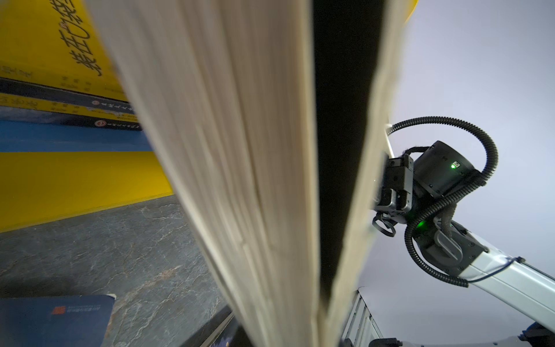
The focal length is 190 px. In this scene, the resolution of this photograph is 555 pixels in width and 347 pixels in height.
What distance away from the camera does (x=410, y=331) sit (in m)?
0.655

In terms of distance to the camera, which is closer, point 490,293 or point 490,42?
point 490,293

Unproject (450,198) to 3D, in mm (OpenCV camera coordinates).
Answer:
(207, 31, 238)

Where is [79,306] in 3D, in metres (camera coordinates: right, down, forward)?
(-0.186, 0.116, 0.179)

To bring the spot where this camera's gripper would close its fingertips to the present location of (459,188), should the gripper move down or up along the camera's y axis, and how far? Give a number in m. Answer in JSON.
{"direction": "up", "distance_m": 0.031}

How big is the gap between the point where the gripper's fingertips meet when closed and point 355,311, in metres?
0.707

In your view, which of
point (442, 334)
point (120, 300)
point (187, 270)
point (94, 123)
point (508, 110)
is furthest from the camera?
point (442, 334)

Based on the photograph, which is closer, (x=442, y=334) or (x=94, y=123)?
(x=94, y=123)

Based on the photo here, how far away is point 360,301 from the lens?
700 millimetres

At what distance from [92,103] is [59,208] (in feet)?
0.541

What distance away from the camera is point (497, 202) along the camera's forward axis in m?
0.573

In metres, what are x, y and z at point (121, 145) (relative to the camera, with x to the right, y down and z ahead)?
(-0.161, -0.024, 0.197)

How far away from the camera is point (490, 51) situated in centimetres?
57.4

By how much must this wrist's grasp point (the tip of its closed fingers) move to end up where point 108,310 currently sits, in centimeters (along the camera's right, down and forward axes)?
(-16.8, 7.6, 9.6)

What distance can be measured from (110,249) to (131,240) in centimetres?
2.5

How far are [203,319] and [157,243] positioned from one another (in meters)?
0.128

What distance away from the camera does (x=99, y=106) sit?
0.537 ft

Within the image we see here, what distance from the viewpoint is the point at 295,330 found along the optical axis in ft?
0.190

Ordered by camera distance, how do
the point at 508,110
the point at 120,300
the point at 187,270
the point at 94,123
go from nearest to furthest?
the point at 94,123, the point at 120,300, the point at 187,270, the point at 508,110

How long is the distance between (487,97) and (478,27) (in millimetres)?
200

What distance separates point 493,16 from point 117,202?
1020 millimetres

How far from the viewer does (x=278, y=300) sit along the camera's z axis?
51 millimetres

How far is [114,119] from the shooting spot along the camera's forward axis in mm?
184

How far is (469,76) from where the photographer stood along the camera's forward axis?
0.596 metres

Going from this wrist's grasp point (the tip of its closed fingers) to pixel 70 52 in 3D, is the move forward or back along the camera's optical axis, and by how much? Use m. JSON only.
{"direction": "forward", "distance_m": 0.047}

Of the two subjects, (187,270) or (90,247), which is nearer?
(90,247)

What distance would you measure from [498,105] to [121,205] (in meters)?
0.954
